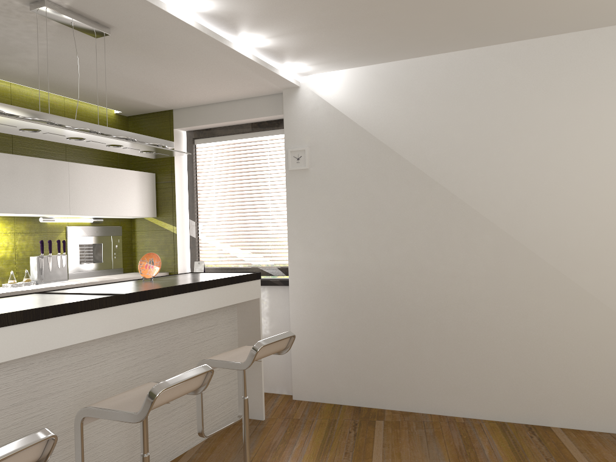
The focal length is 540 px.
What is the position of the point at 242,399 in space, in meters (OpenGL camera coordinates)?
(-0.38, -0.97, -3.09)

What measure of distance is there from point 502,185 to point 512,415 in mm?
1668

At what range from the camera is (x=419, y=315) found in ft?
13.7

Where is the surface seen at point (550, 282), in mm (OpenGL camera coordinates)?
(1706, -362, -3803)

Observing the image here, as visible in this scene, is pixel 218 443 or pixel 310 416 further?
pixel 310 416

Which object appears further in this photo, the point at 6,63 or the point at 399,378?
the point at 399,378

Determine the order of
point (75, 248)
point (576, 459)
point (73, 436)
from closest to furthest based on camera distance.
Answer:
point (73, 436) → point (576, 459) → point (75, 248)

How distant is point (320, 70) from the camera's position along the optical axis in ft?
14.5

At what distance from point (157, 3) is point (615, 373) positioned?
3694mm

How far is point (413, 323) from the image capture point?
4196 millimetres

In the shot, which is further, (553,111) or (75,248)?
(75,248)

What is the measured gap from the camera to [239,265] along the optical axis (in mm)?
14210

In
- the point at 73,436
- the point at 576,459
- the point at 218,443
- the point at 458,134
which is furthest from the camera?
the point at 458,134

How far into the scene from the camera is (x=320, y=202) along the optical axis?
4.51 metres

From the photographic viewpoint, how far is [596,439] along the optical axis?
357 cm

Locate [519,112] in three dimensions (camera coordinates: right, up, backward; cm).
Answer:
(152, 85, -388)

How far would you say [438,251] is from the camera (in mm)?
4116

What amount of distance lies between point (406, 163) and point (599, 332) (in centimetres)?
180

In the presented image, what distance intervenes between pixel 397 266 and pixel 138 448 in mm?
2246

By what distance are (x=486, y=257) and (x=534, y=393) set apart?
1.02m

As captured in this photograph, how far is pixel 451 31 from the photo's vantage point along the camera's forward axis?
143 inches

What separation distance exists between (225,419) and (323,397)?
2.93 ft

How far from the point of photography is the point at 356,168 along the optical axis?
4.38 meters
